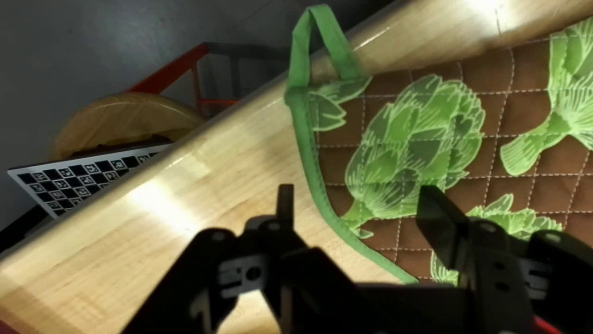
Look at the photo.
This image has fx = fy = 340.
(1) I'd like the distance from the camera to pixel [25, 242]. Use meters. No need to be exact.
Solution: 0.24 meters
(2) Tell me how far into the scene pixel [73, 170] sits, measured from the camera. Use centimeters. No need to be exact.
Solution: 49 centimeters
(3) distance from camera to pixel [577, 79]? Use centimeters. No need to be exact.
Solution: 15 centimeters
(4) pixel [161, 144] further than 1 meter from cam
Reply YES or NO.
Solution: NO
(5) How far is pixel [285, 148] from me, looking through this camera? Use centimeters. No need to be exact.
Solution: 19 centimeters
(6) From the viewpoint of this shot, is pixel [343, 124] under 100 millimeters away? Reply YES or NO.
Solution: NO
